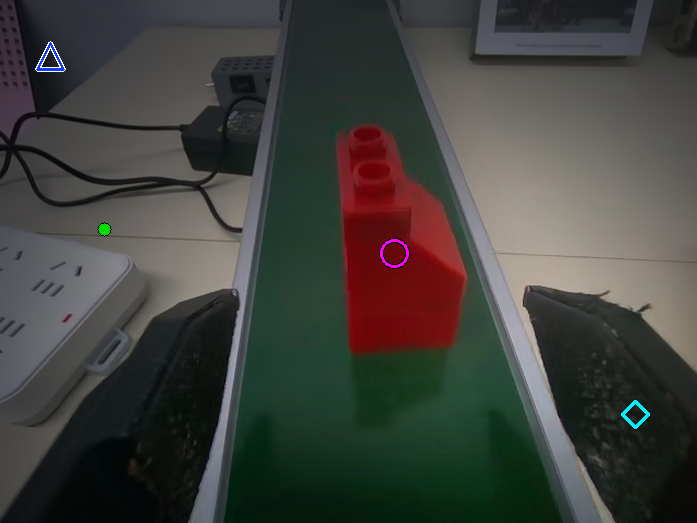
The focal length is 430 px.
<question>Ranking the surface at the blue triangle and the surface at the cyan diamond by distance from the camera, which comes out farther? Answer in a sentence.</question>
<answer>The surface at the blue triangle lies farther out.</answer>
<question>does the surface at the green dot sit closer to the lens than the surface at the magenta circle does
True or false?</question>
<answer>false</answer>
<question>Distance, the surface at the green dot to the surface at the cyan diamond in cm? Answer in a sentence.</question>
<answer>I get 30.7 cm.</answer>
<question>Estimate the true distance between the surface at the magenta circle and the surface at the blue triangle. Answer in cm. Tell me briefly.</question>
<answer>Approximately 78.4 cm.</answer>
